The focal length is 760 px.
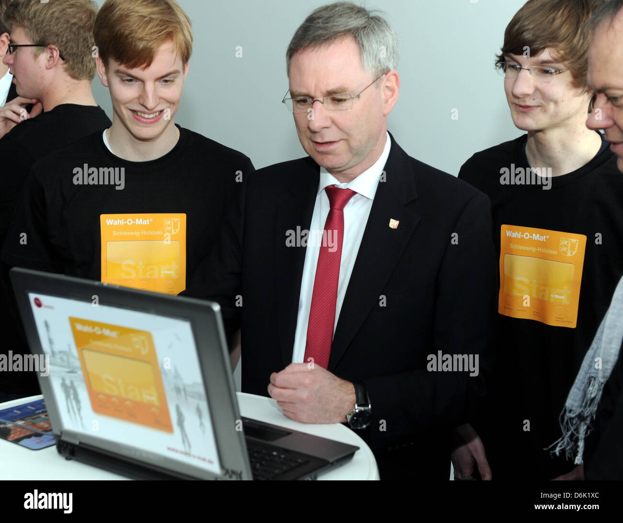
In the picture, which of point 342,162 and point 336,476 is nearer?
point 336,476

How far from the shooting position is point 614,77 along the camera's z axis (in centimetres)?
151

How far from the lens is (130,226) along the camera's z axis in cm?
239

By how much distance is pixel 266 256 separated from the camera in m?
2.08

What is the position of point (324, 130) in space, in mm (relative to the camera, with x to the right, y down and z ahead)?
(34, -336, 1943)

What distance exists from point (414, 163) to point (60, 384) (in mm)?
1133

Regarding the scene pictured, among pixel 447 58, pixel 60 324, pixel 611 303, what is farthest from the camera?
pixel 447 58

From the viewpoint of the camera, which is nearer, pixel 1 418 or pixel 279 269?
pixel 1 418

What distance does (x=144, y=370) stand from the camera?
126 centimetres

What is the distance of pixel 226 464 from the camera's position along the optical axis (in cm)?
125

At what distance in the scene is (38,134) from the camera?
8.95 ft

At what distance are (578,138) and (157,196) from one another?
4.25 ft

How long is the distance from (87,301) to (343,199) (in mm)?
898

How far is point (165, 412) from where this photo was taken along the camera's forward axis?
4.20ft

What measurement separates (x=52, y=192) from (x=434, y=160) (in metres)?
1.55

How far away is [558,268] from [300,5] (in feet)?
5.88

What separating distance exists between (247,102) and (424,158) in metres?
0.90

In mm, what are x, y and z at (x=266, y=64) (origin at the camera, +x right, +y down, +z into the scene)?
(-204, -900, 3469)

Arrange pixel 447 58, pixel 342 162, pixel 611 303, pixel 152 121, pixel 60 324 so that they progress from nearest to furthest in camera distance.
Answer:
pixel 60 324
pixel 611 303
pixel 342 162
pixel 152 121
pixel 447 58

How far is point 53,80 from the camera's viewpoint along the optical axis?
2.85m

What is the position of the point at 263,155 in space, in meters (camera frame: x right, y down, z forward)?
(-0.23, -0.50, 3.57)

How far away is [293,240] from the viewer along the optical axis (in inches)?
81.2

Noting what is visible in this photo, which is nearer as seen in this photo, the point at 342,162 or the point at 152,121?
the point at 342,162
